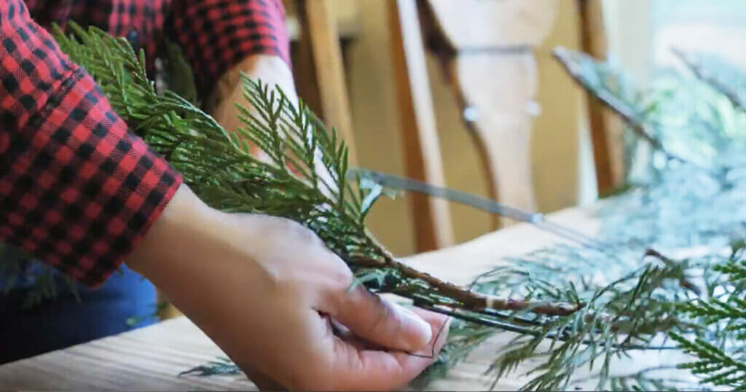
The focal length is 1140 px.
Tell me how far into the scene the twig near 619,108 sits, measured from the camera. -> Roughly 105.8 cm.
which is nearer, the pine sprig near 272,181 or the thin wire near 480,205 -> Pretty sure it's the pine sprig.
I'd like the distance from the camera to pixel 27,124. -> Somewhere near 62.4 cm.
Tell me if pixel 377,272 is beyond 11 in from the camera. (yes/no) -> Yes
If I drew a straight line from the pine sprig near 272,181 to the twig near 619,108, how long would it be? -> Straight line: 52.8 cm.
